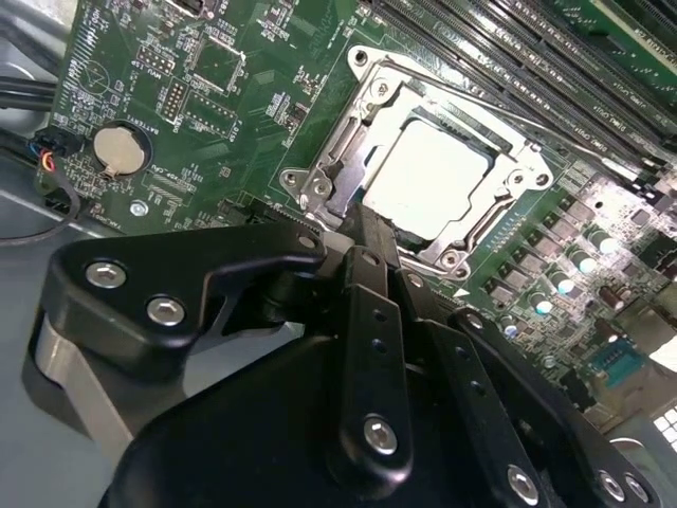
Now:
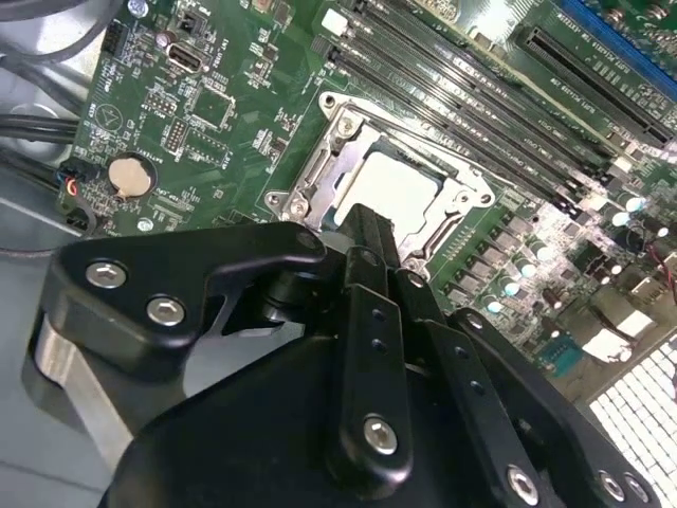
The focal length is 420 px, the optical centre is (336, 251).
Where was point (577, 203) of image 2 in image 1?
[653, 185]
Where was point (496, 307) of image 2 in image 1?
[546, 307]
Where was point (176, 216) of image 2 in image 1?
[175, 198]
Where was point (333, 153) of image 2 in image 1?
[364, 123]
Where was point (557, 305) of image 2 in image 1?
[619, 305]
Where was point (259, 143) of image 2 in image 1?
[274, 110]
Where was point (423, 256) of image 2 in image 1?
[465, 248]
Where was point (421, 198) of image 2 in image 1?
[467, 178]
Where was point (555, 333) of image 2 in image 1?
[613, 338]
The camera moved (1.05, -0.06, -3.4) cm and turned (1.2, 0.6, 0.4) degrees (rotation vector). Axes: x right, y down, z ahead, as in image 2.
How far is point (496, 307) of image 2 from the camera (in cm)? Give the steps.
Match in image 1: (546, 307)
Lens distortion: small
Without the rotation = (546, 307) rotated by (-1.2, -0.6, -0.4) degrees = (542, 314)
Parallax in x = 542 - 496 = 46 px
Pixels from centre = 542 - 336 = 206 px
Depth = (focal length * move right - pixels from centre * move ahead) / parallax = (420 * 1.05 - 206 * (-3.4)) / 46 = (441 - (-700.4)) / 46 = 1141.4 / 46 = 24.8 cm
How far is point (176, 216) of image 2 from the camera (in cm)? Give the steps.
Match in image 1: (175, 198)
Lens distortion: small
Without the rotation = (175, 198) rotated by (-1.2, -0.6, -0.4) degrees = (170, 208)
Parallax in y = 208 - 216 = -8 px, too small to triangulate
Estimated depth: about 22.2 cm
